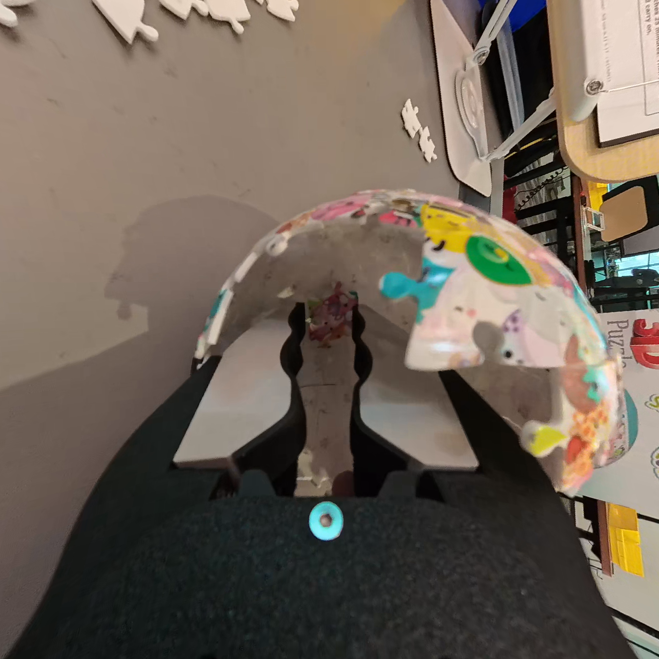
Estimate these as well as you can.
Q1. Is it the point at x=75, y=485 or the point at x=637, y=436 that's farther from the camera?
A1. the point at x=637, y=436

Q2. Which sits in front relative to the camera, the point at x=625, y=142 or the point at x=564, y=286?
A2. the point at x=564, y=286

Q3. Estimate the camera's range to the point at x=390, y=95. (in inches) No need to be exact.
A3. approx. 10 inches

Q4. dist the point at x=637, y=436 to the point at x=177, y=20? (in inches) No need to be exact.
A4. approx. 18 inches

Q5. Compared with the point at x=177, y=20, is the point at x=66, y=269 farther from the camera? Return a boolean.
A5. false

